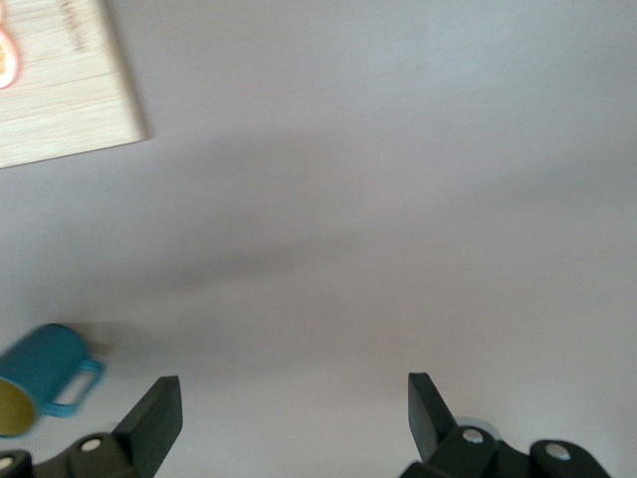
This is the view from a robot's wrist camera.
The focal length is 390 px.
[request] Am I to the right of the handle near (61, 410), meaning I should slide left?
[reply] Yep.
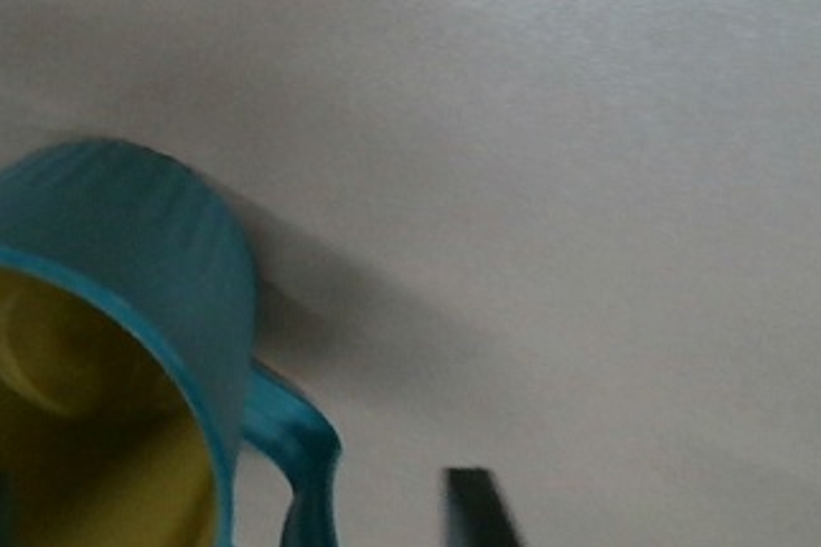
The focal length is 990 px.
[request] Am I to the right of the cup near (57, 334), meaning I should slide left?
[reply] Yep.
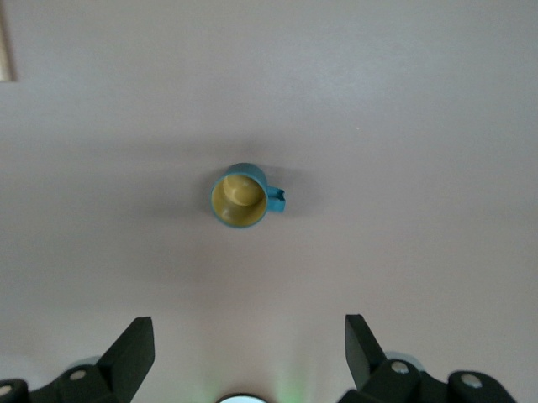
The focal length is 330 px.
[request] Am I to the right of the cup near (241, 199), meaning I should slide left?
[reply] Yep.
